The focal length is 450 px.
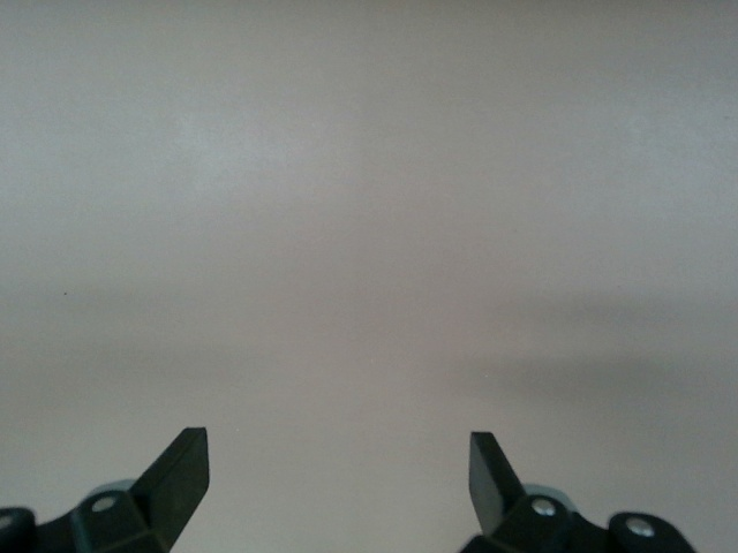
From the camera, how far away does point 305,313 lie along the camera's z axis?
52.9cm

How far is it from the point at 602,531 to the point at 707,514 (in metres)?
0.58

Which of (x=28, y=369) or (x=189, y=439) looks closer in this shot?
(x=189, y=439)

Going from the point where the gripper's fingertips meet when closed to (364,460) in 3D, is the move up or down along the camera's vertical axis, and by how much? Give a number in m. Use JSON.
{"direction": "down", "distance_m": 0.166}

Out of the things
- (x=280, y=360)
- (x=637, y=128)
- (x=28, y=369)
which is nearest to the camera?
(x=637, y=128)

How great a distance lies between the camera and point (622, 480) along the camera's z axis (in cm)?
52.2

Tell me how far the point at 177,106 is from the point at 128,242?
17.2cm

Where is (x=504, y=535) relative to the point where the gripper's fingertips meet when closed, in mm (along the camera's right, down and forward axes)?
(39, -4, -68)

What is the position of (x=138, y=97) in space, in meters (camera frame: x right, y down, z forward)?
(-0.268, -0.208, 0.509)

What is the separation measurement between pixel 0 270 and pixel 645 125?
0.78 meters

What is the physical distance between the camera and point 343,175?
50.0 centimetres

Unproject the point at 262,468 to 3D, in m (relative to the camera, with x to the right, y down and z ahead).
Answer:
(-0.140, 0.243, 0.567)

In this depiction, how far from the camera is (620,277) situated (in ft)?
1.60

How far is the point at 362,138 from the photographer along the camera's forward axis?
0.49m

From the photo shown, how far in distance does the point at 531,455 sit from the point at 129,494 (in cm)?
51.2

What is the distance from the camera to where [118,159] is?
0.52 m

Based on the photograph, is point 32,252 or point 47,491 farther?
point 47,491

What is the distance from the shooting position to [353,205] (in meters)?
0.50

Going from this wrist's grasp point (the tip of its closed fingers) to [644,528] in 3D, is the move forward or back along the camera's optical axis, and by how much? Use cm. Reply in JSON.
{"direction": "back", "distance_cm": 7.0}

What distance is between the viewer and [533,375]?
514 mm

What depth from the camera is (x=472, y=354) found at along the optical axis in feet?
1.70

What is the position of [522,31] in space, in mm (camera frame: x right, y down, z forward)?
(156, -256, 458)

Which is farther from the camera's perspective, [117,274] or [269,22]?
[117,274]

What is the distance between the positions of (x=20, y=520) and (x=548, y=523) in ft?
0.40

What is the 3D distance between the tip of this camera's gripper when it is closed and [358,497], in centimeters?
45.2

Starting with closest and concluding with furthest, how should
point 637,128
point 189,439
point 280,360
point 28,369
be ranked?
1. point 189,439
2. point 637,128
3. point 280,360
4. point 28,369

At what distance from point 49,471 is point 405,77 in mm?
685
